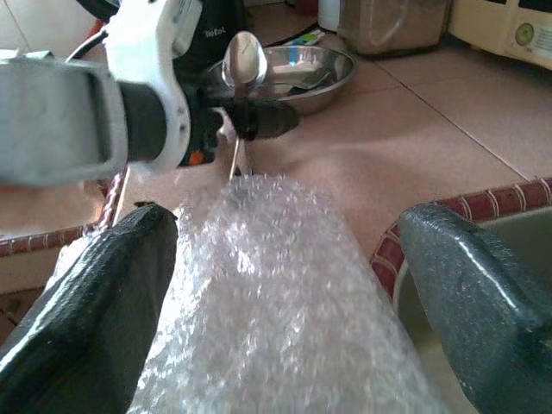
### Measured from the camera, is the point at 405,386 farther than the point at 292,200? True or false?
false

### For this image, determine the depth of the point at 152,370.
around 13.2 centimeters

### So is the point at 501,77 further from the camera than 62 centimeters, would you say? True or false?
false

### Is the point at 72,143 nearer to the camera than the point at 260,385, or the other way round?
the point at 260,385

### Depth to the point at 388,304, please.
around 14.5 centimeters

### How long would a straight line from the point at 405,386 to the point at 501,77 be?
around 37.0 centimeters

